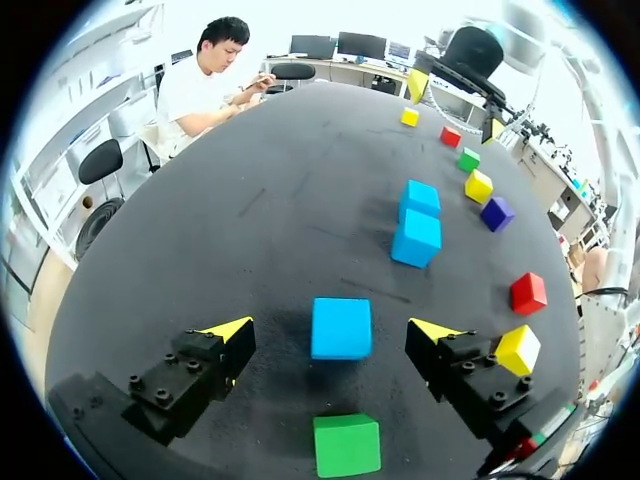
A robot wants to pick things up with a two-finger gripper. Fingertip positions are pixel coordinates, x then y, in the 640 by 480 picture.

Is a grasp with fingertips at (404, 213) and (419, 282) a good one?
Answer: No

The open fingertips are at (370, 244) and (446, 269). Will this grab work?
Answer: Yes

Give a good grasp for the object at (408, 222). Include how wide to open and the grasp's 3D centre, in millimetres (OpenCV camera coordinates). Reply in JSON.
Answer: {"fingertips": [[381, 234], [439, 254]], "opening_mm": 54, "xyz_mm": [67, 0, 164]}

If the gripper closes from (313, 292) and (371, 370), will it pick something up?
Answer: Yes

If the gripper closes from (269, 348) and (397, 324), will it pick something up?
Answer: Yes

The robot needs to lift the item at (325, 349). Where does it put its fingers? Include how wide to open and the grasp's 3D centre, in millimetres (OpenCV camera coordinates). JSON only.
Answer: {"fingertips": [[292, 334], [378, 335]], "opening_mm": 52, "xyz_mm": [4, 54, 117]}

